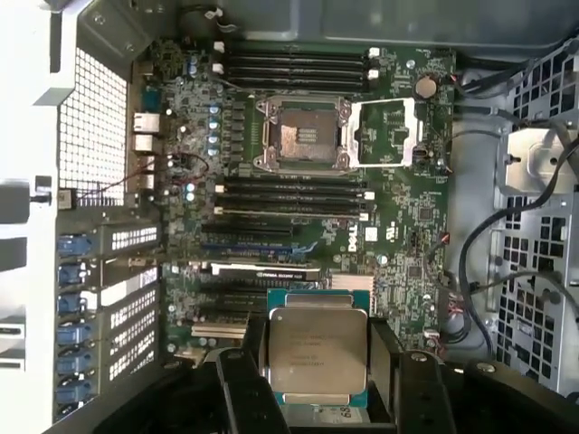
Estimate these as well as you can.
What's the spatial distance between the surface at (545, 159) and the surface at (411, 382) (centimetres)? Leave out the unit.
Answer: 25.6
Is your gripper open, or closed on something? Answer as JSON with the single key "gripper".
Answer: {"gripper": "closed"}
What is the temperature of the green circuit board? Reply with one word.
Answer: Unknown
How much farther into the scene does the surface at (281, 276) lie than the surface at (411, 382) (centimetres)? Leave out the unit.
Answer: 19.5
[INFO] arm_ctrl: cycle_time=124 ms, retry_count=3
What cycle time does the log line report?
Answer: 124 ms
What is the Euclidean distance between the surface at (281, 276) and the thin square silvery cpu seen at (318, 353) (centimetres)? Leave out the unit.
Answer: 13.8
Would you say the thin square silvery cpu seen at (318, 353) or the surface at (391, 358) is farther from the camera?
Answer: thin square silvery cpu seen at (318, 353)
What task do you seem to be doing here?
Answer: Installing a CPU on a motherboard
